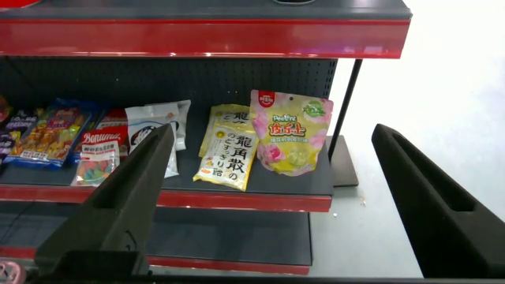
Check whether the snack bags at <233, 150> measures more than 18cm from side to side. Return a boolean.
False
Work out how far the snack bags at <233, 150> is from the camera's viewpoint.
Approximately 0.666m.
